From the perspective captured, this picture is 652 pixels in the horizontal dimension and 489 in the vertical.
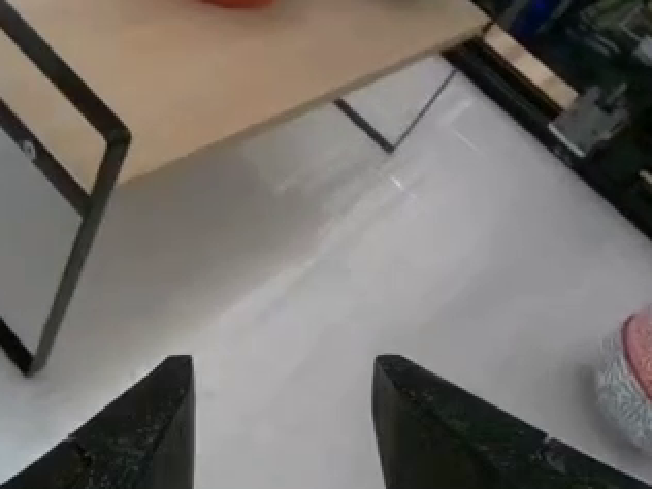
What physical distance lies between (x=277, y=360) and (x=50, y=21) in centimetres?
24.5

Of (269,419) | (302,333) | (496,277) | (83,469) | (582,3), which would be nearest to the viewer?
(83,469)

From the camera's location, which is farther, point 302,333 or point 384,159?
point 384,159

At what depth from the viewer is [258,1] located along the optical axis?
1.246 feet

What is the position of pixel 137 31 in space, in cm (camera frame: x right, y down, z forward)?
(-9.2, -10.3, 31.8)

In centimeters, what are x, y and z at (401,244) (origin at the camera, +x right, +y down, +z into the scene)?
(6.0, 0.0, 57.1)

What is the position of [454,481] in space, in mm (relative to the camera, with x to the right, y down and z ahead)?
(14, 27, 78)

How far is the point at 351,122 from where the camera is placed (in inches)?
25.55

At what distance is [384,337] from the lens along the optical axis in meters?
0.496

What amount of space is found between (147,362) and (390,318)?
0.198 metres

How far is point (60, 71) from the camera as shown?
233 mm

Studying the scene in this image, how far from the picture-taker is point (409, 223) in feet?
1.951

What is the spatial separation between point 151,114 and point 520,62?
2.300ft

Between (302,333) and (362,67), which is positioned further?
(302,333)

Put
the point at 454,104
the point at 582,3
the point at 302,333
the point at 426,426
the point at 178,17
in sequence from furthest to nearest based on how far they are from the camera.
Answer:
the point at 582,3 → the point at 454,104 → the point at 302,333 → the point at 178,17 → the point at 426,426

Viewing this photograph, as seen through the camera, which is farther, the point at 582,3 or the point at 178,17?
the point at 582,3

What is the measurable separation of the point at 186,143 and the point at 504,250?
41.9cm

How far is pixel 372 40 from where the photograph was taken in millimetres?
433

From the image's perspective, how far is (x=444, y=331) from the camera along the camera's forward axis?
1.745 ft

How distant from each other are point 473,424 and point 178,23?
0.305 m

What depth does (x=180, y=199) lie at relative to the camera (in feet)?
1.566

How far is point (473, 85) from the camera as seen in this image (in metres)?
0.823

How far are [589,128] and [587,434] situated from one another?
0.407 meters
